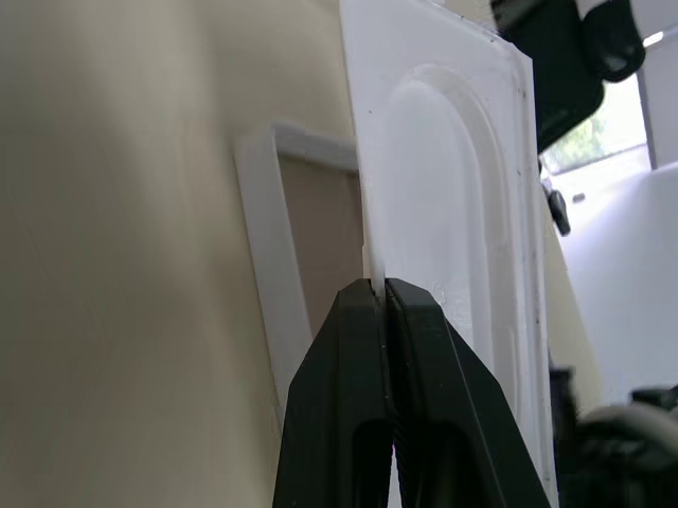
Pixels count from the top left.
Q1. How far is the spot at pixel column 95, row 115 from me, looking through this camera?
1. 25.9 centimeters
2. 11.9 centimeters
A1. 2. 11.9 centimeters

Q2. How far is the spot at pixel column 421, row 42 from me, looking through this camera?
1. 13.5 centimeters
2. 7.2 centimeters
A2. 1. 13.5 centimeters

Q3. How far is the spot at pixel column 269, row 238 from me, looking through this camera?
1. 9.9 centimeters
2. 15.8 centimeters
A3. 2. 15.8 centimeters

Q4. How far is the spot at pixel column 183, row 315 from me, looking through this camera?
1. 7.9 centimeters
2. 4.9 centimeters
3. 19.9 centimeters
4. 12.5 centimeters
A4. 4. 12.5 centimeters

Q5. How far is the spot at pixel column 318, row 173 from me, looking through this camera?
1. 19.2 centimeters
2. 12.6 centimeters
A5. 1. 19.2 centimeters

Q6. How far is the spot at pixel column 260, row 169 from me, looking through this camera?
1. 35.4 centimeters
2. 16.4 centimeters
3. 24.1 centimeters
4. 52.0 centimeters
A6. 2. 16.4 centimeters

